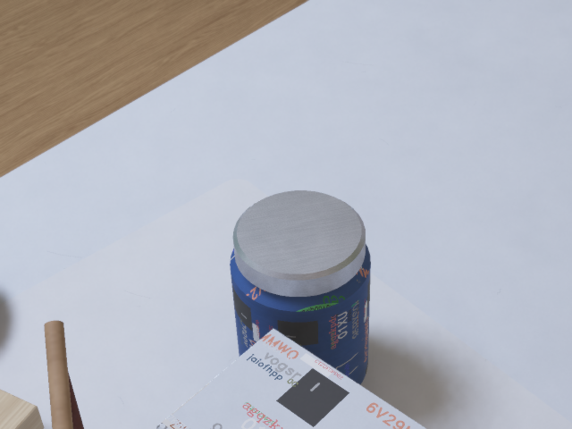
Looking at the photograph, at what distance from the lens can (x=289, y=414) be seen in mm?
431

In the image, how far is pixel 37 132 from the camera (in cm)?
177.1

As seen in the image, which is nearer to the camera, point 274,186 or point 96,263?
point 96,263

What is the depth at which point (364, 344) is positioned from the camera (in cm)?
51.3

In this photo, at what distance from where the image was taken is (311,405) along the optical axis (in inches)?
17.08

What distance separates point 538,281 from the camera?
591 mm

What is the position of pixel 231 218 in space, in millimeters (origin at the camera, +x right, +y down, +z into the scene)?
(-35, 3, 644)

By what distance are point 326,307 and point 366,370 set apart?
8.2 centimetres

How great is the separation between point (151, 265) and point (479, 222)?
0.209 metres

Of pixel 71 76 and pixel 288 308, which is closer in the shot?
pixel 288 308

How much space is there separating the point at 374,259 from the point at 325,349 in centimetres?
13.3

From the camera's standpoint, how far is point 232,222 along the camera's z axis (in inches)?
25.24

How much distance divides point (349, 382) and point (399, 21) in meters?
0.453

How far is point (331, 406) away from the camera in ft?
1.421

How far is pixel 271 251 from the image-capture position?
47.0 centimetres

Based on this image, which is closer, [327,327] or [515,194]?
[327,327]

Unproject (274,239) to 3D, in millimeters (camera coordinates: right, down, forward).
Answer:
(-5, 12, 477)

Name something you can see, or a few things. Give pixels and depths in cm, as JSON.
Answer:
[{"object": "jar", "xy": [304, 277], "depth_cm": 45.8}]
